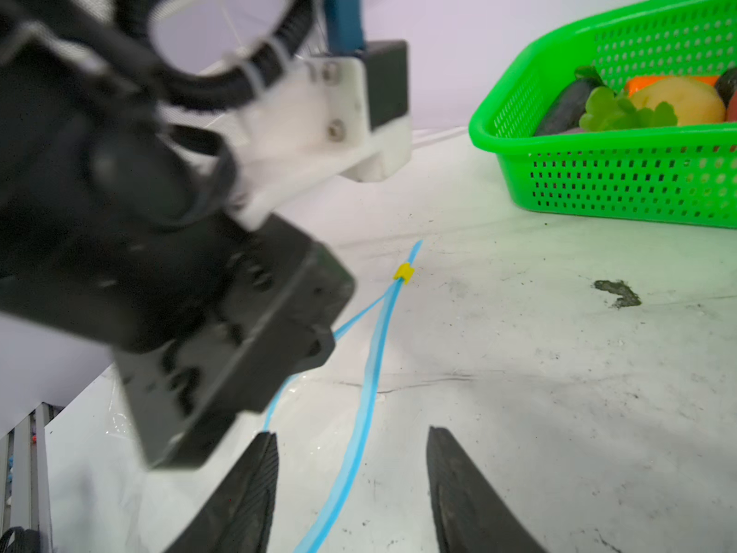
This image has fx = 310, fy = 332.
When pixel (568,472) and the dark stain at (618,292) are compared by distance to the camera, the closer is pixel (568,472).
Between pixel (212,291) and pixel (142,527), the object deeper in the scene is pixel (142,527).
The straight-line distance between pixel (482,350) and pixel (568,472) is 9 cm.
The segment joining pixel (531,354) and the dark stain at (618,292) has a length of 8 cm.
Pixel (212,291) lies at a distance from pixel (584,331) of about 26 cm.
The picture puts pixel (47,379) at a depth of 43 cm.
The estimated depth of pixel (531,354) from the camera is 25 cm.
